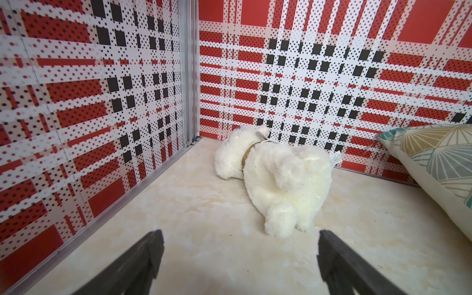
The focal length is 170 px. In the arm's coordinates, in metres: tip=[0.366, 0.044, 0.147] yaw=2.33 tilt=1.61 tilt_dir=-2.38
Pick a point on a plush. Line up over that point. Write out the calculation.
Plush: pixel (281, 179)
Where the gripper would land: below the image
Error right in the image: about 0.063 m
Error up in the image: about 0.120 m
Image right, in the arm's axes = (cos(yaw), sin(yaw)) = (cos(2.33), sin(2.33)) = (-0.688, 0.725)
Image up, in the arm's axes = (-sin(yaw), cos(yaw)) = (-0.725, -0.688)
Move = error right * image right + error up * image up = 0.063 * (-0.688, 0.725) + 0.120 * (-0.725, -0.688) = (-0.130, -0.037) m
New position = tip + move = (0.366, 0.044) + (-0.130, -0.037) = (0.236, 0.007) m
Length of the move = sqrt((-0.130)^2 + (-0.037)^2) = 0.135 m
Lined up already (within 0.02 m)? 0.135 >= 0.02, so no
